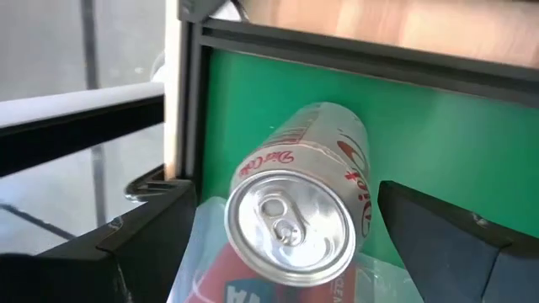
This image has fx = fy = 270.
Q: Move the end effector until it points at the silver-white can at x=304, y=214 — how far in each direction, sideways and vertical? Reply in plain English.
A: 0.4cm right and 0.5cm down to line up with the silver-white can at x=304, y=214.
